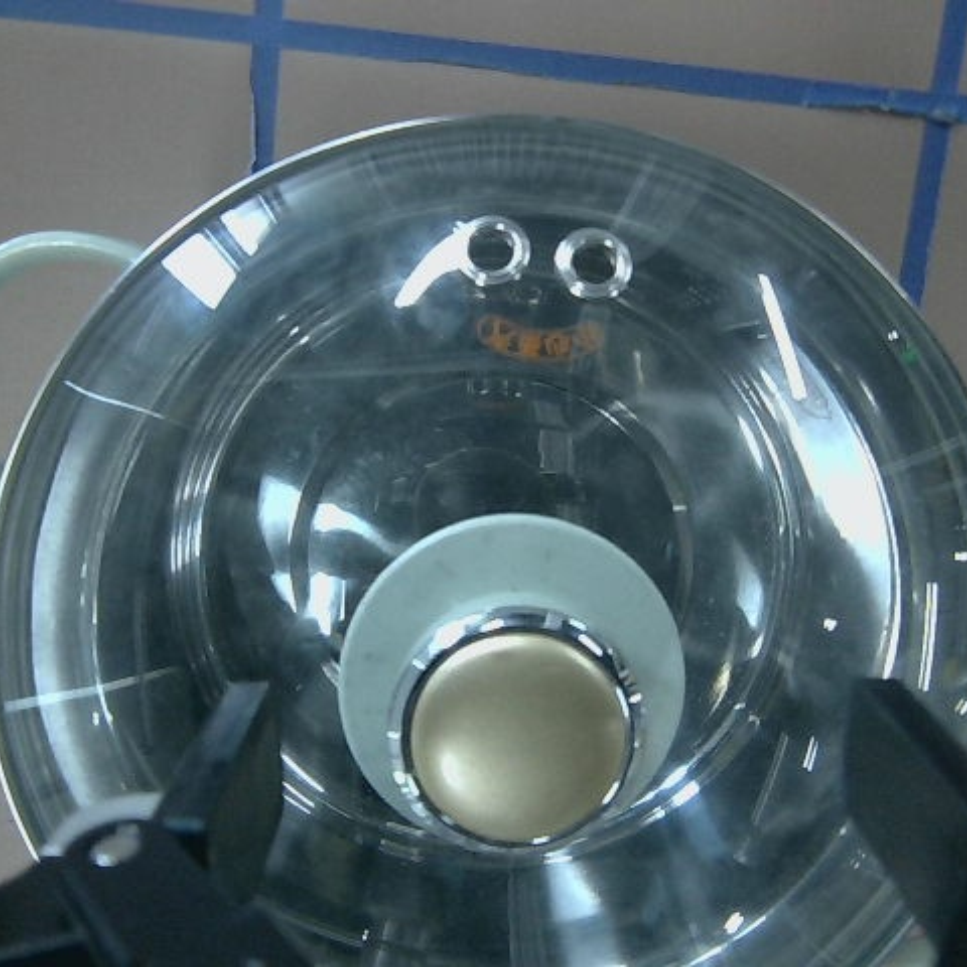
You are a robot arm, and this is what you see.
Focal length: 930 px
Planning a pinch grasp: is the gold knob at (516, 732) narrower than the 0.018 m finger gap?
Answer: nope
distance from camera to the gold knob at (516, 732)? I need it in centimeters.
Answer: 14.7 cm
